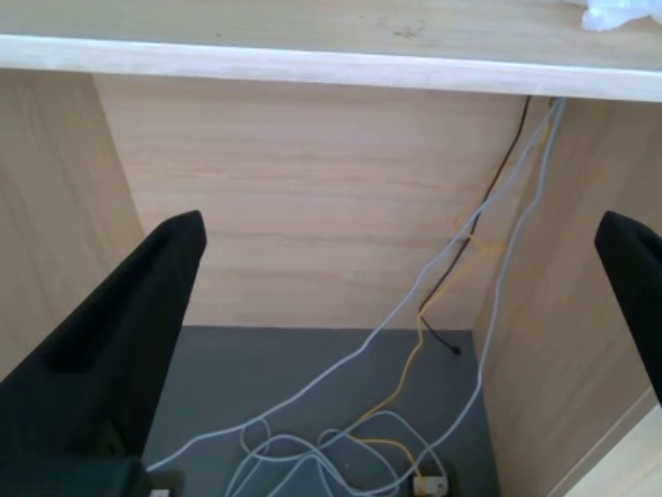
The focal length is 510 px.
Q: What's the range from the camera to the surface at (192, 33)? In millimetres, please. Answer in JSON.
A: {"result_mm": 290}
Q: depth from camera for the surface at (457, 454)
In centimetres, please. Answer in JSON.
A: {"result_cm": 108.8}
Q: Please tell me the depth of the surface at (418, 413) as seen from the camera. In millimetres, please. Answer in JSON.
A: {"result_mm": 1142}
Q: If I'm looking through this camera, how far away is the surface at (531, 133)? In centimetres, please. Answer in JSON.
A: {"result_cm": 84.3}
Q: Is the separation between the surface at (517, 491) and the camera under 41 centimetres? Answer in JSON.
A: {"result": false}
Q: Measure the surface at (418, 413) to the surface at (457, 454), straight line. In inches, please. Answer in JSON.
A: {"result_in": 4.5}
